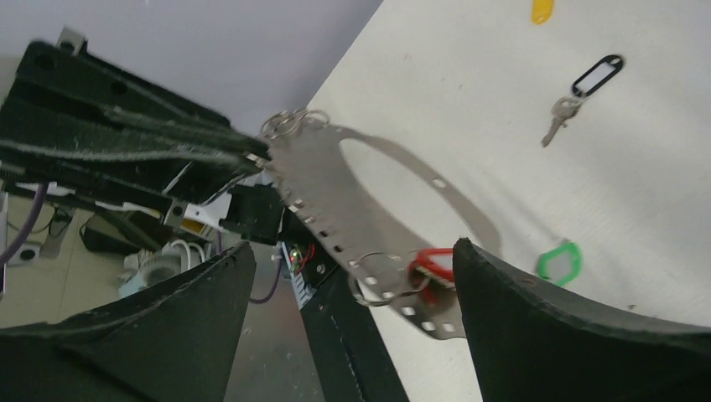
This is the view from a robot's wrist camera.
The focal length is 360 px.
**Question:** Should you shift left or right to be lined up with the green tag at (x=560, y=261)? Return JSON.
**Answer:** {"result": "right"}

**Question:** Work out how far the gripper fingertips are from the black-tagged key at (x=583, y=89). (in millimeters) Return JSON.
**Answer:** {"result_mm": 328}

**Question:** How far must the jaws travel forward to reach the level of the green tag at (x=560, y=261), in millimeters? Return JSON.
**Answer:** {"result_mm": 86}

